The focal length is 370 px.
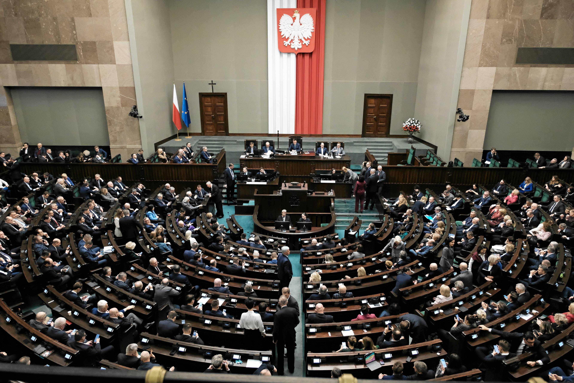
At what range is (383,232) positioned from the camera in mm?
10430

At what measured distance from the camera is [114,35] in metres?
15.4

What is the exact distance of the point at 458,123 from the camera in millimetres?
15781

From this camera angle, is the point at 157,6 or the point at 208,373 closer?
the point at 208,373

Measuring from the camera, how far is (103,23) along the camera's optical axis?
1526cm

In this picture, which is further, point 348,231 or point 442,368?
point 348,231

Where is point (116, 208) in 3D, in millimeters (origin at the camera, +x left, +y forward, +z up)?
(5050, 11000, -503)

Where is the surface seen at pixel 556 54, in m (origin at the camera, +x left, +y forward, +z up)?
(-10.90, 14.99, 5.52)

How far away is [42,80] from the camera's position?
639 inches

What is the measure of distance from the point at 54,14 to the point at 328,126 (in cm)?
1319

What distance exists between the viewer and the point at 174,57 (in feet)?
62.5

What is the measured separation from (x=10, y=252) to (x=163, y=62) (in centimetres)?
1189

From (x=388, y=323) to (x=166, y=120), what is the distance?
15.6 metres

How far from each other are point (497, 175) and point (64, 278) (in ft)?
46.0

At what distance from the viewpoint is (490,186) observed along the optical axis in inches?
548

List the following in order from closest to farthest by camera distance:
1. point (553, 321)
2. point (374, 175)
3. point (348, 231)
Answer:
point (553, 321)
point (348, 231)
point (374, 175)

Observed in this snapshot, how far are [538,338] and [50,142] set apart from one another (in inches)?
777

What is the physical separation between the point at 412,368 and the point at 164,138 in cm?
1612

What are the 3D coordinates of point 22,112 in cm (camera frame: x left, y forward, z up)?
(1217, 1709, 365)

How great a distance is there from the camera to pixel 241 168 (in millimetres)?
14492

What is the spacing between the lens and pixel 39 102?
1705cm

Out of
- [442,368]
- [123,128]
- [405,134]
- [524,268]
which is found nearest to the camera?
[442,368]

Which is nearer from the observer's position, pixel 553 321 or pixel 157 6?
pixel 553 321
